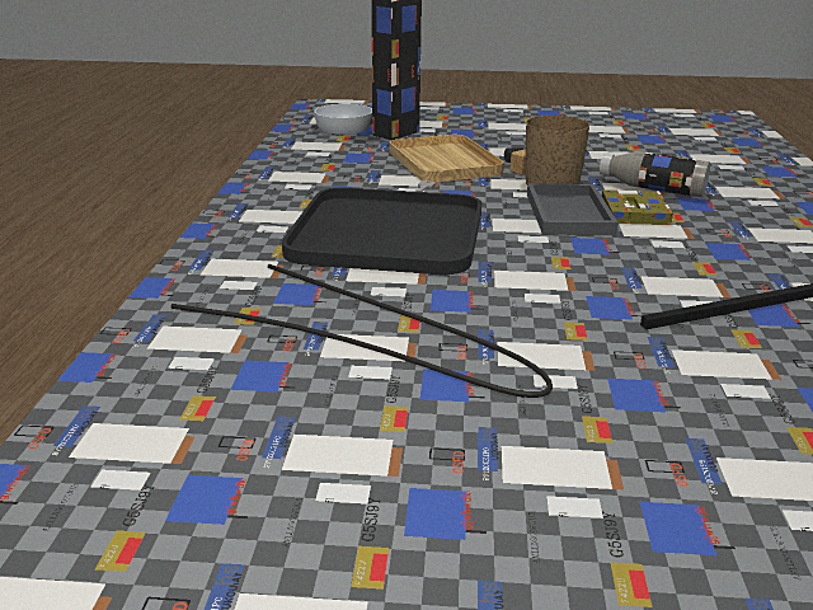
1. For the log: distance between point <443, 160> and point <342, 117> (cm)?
28.9 centimeters
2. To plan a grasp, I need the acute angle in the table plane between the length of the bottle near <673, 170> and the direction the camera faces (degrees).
62°
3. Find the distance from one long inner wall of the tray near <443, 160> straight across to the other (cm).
12.3 centimeters
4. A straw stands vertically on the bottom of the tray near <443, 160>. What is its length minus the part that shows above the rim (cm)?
1.4 centimeters
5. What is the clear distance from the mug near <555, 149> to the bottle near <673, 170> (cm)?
2.5 centimeters
